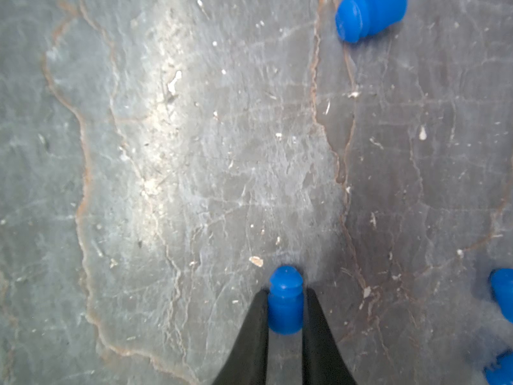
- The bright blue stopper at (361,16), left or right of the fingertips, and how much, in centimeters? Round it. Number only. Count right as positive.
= 3
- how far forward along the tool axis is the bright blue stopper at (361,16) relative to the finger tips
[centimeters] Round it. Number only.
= 3
